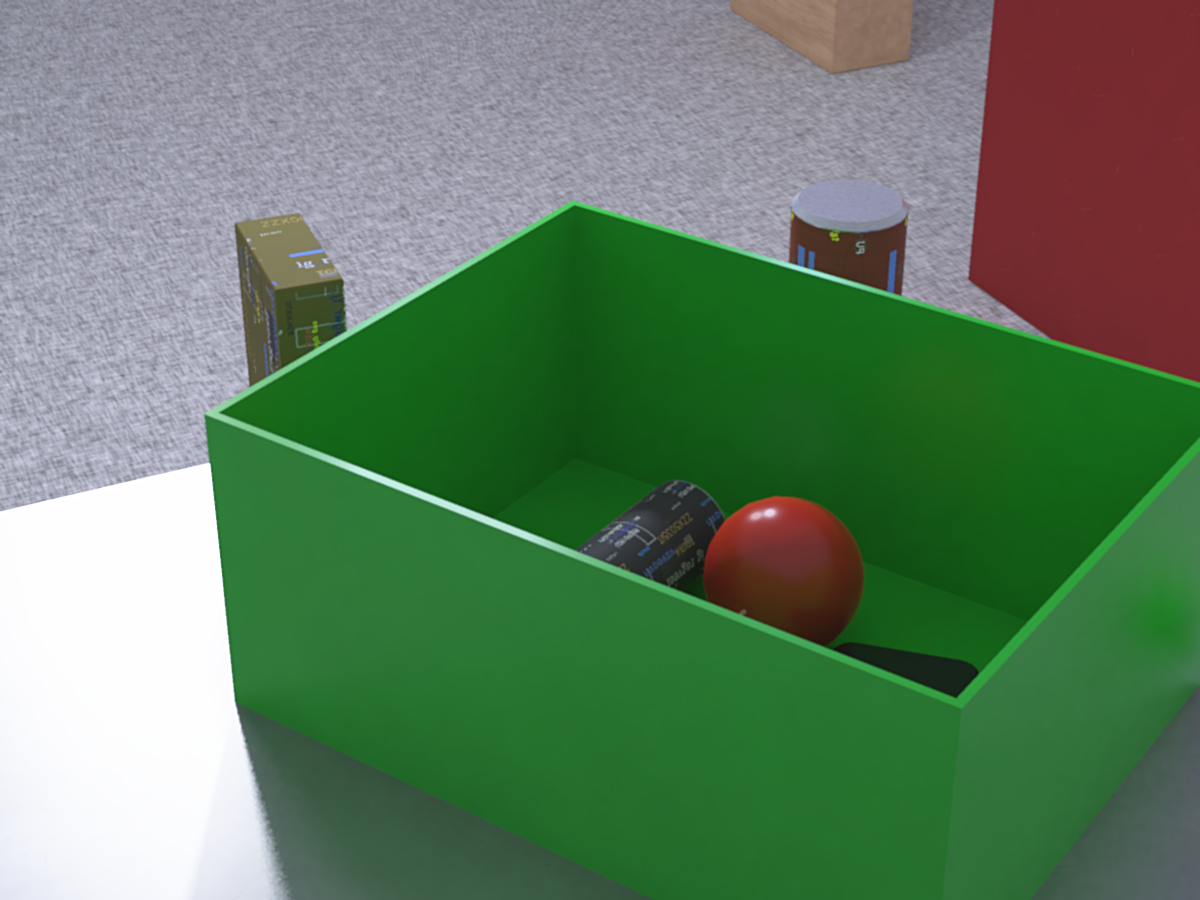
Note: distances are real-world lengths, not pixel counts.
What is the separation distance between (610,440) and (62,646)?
1.123ft

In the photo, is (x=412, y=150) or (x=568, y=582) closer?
(x=568, y=582)

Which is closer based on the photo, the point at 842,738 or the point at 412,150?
the point at 842,738

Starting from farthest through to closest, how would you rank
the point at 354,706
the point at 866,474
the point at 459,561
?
the point at 866,474 → the point at 354,706 → the point at 459,561

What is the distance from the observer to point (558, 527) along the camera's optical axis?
1.281 meters

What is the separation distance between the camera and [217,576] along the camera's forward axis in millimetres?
1243

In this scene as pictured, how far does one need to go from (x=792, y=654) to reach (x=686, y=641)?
53mm

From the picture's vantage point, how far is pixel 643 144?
4007 mm

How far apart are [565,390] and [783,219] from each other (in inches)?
96.95

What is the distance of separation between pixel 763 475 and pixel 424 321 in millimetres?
222

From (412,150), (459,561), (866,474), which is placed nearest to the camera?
(459,561)

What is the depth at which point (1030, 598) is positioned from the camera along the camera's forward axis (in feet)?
3.914

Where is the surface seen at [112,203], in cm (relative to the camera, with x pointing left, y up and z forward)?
(82.9, 41.9, 378.7)

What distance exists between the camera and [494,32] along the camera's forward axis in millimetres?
4505

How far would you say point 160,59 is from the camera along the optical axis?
14.353 feet

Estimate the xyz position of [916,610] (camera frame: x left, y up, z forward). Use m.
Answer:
(-0.172, -0.087, 1.209)

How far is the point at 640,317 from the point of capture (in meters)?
1.270

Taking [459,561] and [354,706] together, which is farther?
[354,706]

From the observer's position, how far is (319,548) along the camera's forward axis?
1050mm

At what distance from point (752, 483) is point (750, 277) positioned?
5.09 inches

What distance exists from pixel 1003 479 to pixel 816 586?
125 mm

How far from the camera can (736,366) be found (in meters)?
1.244

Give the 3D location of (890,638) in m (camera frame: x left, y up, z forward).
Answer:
(-0.155, -0.100, 1.187)
